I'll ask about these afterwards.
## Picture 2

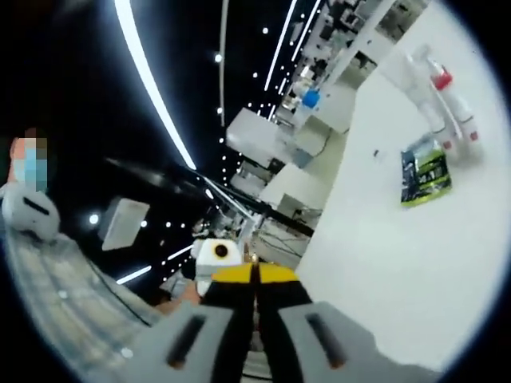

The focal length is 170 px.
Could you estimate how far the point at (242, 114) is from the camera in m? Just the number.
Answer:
4.55
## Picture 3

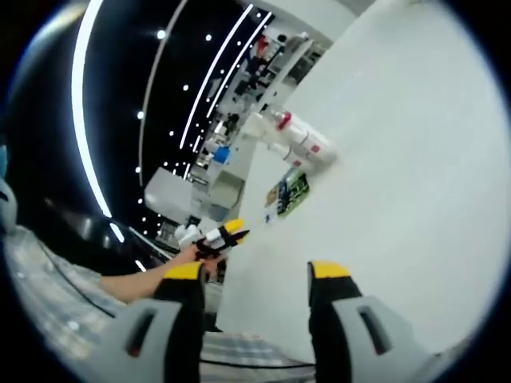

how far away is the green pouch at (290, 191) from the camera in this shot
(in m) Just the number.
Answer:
0.41
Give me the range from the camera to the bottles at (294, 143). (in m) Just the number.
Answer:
0.31
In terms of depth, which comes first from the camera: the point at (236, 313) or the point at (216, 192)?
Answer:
point at (236, 313)
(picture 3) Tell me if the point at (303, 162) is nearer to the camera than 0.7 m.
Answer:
Yes.
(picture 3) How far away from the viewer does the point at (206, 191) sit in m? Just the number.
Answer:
3.97
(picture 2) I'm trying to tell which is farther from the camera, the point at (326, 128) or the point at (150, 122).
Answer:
point at (326, 128)
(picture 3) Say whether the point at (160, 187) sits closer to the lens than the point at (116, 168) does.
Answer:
No.
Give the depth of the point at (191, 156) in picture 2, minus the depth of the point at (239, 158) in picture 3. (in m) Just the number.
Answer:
0.99
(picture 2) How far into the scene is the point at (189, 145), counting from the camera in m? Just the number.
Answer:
3.54
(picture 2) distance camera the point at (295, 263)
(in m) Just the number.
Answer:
1.83
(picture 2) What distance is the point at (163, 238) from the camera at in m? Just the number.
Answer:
4.09
